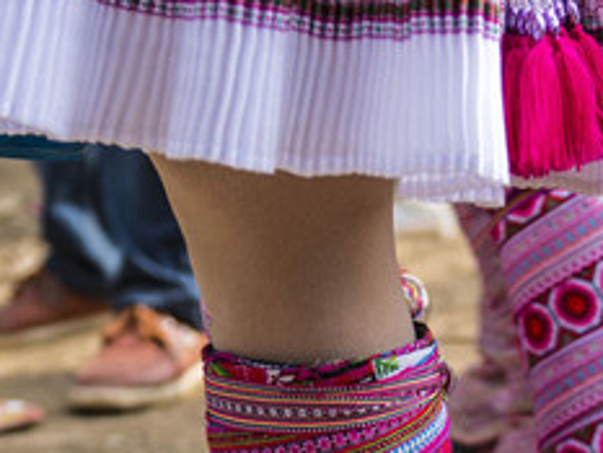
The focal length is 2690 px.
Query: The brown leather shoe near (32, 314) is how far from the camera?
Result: 11.0 ft
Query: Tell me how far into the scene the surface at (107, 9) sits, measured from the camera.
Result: 4.7 ft
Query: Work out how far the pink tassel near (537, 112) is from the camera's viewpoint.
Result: 4.7 ft
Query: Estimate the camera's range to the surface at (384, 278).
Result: 5.2 ft
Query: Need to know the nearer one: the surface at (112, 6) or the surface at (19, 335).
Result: the surface at (112, 6)
